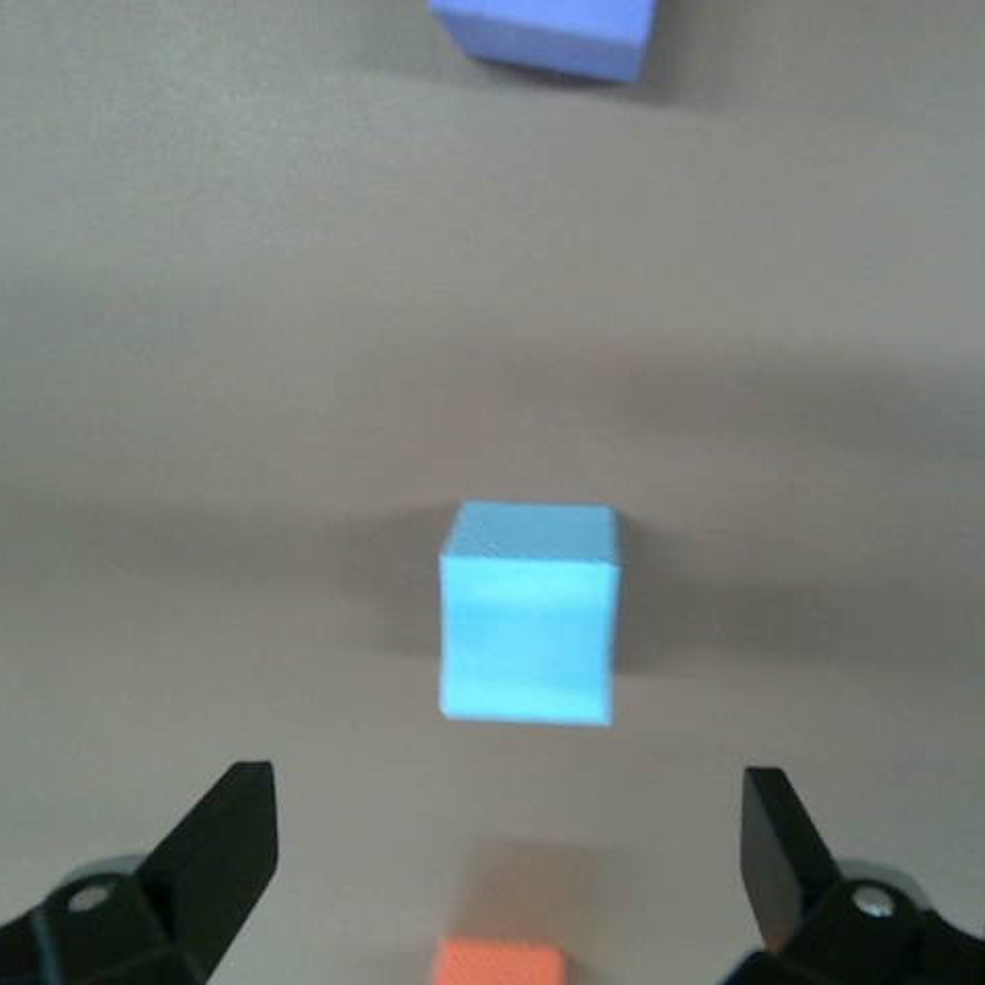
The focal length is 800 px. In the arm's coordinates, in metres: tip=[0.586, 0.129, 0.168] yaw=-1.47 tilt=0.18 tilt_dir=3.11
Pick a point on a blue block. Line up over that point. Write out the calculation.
Blue block: at (528, 612)
Spot straight below the gripper: (541, 582)
Error right in the image ≈ -0.005 m
Error up in the image ≈ -0.011 m
Image right, in the arm's axes = (cos(yaw), sin(yaw)) = (cos(-1.47), sin(-1.47)) = (0.101, -0.995)
Image up, in the arm's axes = (-sin(yaw), cos(yaw)) = (0.995, 0.101)
Move = error right × image right + error up × image up = -0.005 × (0.101, -0.995) + (-0.011) × (0.995, 0.101) = (-0.011, 0.004) m
New position = tip + move = (0.586, 0.129) + (-0.011, 0.004) = (0.575, 0.133) m
Length of the move = √((-0.011)² + 0.004²) = 0.012 m
Already lined up (within 0.02 m)? 0.012 < 0.02, so yes
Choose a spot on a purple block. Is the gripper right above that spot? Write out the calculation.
Purple block: at (546, 33)
Spot straight below the gripper: (541, 582)
Error right in the image ≈ 0.004 m
Error up in the image ≈ 0.165 m
Image right, in the arm's axes = (cos(yaw), sin(yaw)) = (cos(-1.47), sin(-1.47)) = (0.101, -0.995)
Image up, in the arm's axes = (-sin(yaw), cos(yaw)) = (0.995, 0.101)
Move = error right × image right + error up × image up = 0.004 × (0.101, -0.995) + 0.165 × (0.995, 0.101) = (0.165, 0.013) m
New position = tip + move = (0.586, 0.129) + (0.165, 0.013) = (0.751, 0.142) m
Length of the move = √(0.165² + 0.013²) = 0.166 m
Lined up (within 0.02 m)? 0.166 ≥ 0.02, so no
